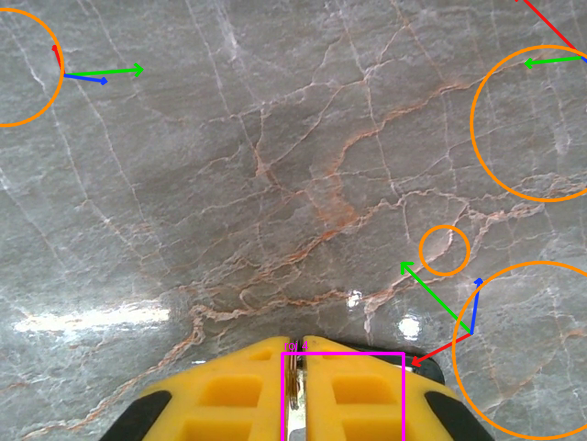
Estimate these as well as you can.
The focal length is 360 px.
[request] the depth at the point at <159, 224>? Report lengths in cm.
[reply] 9.1
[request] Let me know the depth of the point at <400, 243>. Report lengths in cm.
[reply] 9.9
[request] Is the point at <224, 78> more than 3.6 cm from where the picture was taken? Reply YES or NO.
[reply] YES.
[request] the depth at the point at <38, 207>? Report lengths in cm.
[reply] 8.7
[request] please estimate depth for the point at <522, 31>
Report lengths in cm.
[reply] 9.1
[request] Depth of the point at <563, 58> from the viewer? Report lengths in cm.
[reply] 9.4
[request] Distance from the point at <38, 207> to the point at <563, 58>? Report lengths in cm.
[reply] 14.0
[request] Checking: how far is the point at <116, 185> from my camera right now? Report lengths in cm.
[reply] 8.8
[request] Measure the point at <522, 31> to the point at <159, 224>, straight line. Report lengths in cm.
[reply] 10.6
